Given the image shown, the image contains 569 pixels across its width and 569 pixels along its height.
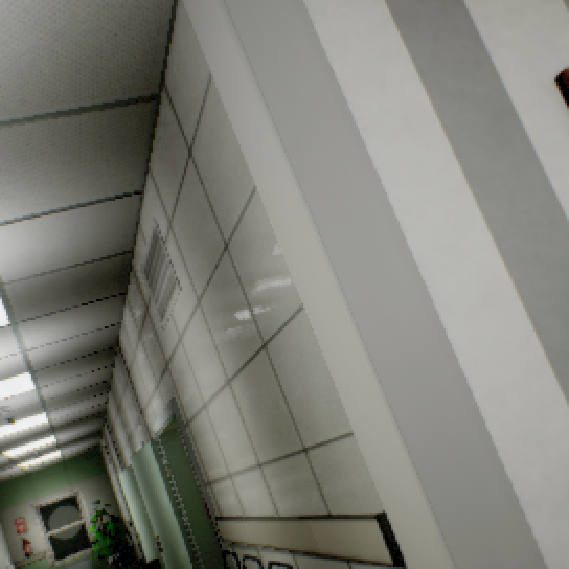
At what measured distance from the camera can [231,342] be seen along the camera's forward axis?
3416 millimetres

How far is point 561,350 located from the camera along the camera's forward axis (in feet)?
7.43

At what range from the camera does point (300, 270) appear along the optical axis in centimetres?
229

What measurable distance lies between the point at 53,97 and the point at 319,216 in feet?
5.06

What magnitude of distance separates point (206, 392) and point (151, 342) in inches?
59.3

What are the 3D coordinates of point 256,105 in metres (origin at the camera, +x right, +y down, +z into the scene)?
(-0.10, -0.58, 2.26)

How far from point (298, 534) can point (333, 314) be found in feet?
4.77

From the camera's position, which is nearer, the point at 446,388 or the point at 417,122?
the point at 446,388

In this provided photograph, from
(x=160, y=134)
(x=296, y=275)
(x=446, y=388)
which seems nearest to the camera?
(x=446, y=388)

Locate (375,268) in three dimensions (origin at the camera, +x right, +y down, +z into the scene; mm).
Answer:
(285, -41, 2133)

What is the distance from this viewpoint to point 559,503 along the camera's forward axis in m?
2.07

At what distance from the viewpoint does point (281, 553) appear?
3.67 meters

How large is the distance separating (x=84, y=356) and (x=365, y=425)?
20.2 feet

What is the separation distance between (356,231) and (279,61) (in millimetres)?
636

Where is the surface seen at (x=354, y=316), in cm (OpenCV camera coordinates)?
(21, 11, 206)

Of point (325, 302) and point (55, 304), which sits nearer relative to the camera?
point (325, 302)

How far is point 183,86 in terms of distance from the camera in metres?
3.00

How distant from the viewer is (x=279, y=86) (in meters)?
2.26

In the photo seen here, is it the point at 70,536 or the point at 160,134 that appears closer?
the point at 160,134

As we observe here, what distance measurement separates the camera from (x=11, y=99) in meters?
2.90

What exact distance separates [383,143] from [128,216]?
8.39 feet

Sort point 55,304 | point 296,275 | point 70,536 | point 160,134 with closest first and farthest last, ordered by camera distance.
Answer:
point 296,275 → point 160,134 → point 55,304 → point 70,536

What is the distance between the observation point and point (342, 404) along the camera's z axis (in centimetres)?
235
